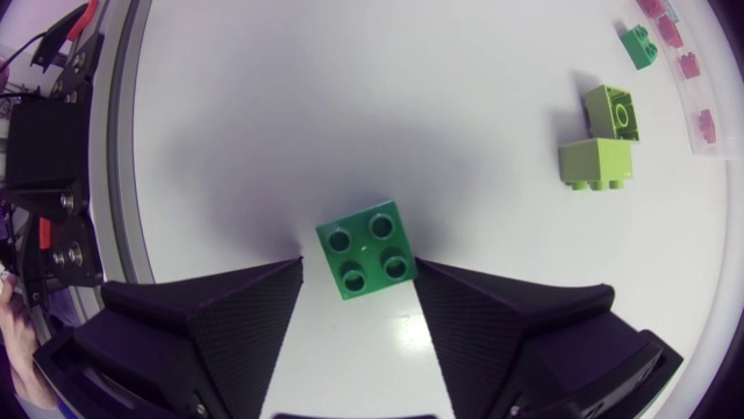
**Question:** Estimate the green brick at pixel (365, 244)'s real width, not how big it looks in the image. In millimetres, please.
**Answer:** It's about 31mm across.

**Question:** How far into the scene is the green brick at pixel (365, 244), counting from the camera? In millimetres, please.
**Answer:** 99mm from the camera.

